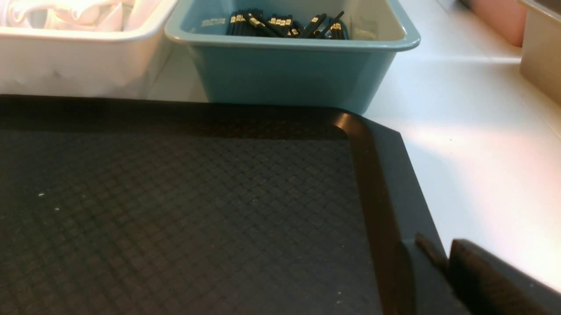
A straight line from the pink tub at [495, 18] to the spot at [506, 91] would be 20.9 cm long.
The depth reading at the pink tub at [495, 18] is 63.3 cm.
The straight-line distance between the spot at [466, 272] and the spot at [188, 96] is 38.7 cm.
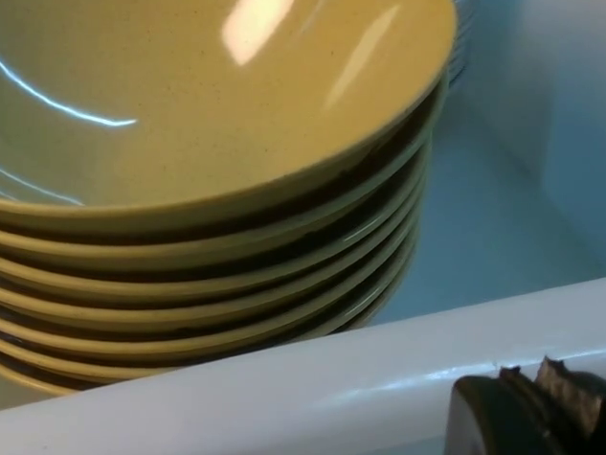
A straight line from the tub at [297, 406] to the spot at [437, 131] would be 35.6 cm long.
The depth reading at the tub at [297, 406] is 21.5 cm.
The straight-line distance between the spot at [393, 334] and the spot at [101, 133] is 21.7 cm.
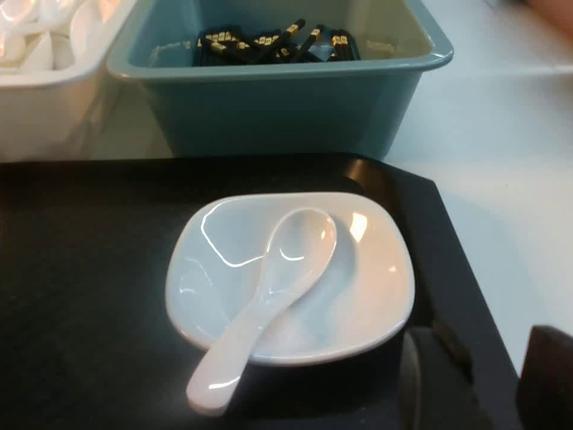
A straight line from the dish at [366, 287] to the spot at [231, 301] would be 7.3 cm long.
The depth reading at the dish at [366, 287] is 28.6 cm.
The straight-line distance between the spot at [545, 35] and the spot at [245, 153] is 41.3 cm.
